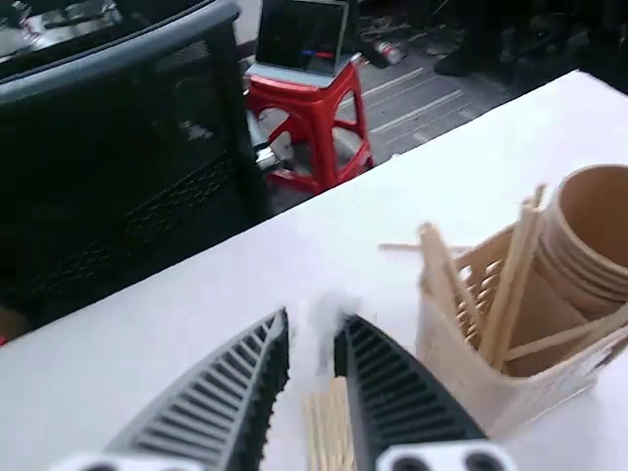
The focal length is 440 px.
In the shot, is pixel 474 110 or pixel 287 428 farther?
pixel 474 110

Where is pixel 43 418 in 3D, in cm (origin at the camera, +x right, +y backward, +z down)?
(-22.3, -36.4, 15.0)

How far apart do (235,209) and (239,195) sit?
2.7 centimetres

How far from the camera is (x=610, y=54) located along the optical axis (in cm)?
168.5

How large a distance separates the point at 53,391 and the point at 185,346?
115 mm

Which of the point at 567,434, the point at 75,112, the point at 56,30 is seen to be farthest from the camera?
the point at 56,30

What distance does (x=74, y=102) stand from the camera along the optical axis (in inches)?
15.41

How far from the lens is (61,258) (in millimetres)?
590

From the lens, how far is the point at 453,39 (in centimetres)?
209.5

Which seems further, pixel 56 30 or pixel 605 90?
pixel 56 30

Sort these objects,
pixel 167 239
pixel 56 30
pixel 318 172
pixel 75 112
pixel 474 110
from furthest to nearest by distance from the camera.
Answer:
pixel 474 110, pixel 318 172, pixel 56 30, pixel 167 239, pixel 75 112

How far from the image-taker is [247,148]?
681 millimetres

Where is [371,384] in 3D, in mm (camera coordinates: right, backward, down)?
(13, -99, 33)

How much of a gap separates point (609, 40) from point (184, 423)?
6.795 ft

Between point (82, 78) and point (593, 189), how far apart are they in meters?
0.375

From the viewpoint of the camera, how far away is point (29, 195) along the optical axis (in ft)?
1.589

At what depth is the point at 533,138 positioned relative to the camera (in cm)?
52.6

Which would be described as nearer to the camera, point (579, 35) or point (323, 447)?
point (323, 447)

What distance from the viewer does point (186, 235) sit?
28.16 inches

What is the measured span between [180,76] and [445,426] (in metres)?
0.458

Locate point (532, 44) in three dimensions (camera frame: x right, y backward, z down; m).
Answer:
(0.929, -1.895, -0.818)

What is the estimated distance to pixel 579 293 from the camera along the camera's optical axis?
0.229m

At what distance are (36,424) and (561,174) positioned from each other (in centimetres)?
55.8
